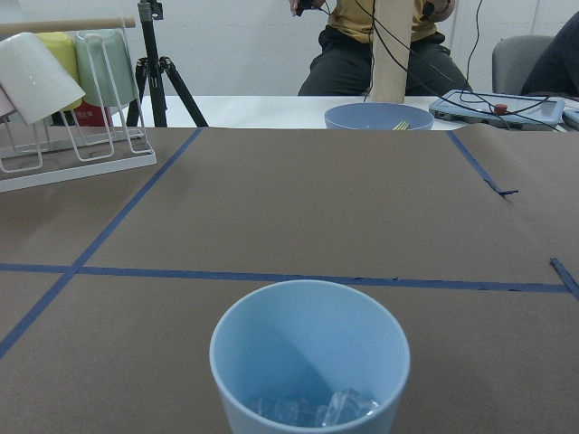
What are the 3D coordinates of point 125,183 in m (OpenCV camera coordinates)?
(-0.200, -0.044, 0.510)

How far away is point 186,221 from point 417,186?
0.263m

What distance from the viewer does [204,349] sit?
10.86 inches

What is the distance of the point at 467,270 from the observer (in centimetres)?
34.5

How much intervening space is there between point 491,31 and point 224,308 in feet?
8.379

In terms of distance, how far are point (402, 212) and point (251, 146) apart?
26.9 centimetres

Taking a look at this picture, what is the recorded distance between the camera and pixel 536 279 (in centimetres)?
33.3

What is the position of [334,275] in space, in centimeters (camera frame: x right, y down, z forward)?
(3.6, 4.6, 34.3)

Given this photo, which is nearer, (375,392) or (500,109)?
(375,392)

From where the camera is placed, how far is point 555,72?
1366 mm

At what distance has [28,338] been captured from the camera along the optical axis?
0.939 feet

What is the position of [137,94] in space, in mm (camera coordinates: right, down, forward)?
(-207, -170, 571)

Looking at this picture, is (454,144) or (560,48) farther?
(560,48)

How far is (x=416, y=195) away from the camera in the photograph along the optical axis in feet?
1.530

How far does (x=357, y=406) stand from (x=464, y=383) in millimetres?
97

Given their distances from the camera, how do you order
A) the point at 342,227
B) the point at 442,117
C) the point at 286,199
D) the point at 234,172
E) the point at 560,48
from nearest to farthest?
1. the point at 342,227
2. the point at 286,199
3. the point at 234,172
4. the point at 442,117
5. the point at 560,48

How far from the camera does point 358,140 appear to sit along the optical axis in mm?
630

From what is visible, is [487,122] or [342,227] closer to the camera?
[342,227]

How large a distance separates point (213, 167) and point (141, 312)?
27.5 cm

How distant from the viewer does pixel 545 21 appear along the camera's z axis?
227.2 cm

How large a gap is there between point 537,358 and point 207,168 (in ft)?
1.356

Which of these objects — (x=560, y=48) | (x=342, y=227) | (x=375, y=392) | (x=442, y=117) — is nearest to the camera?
(x=375, y=392)

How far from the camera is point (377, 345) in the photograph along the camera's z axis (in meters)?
0.186
